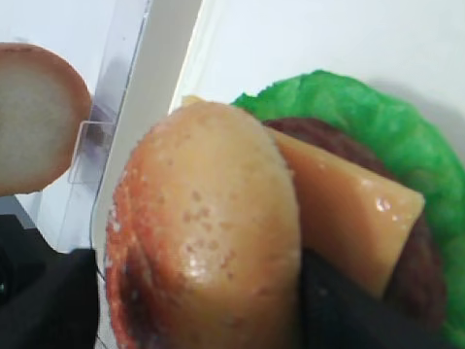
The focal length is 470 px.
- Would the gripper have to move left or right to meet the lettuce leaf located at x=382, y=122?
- Right
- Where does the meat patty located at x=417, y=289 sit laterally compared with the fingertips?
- Right by 6 centimetres
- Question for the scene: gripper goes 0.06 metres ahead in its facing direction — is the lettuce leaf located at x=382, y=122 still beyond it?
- Nope
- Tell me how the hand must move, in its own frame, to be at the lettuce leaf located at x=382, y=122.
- Right by 6 centimetres, up by 3 centimetres, forward by 4 centimetres
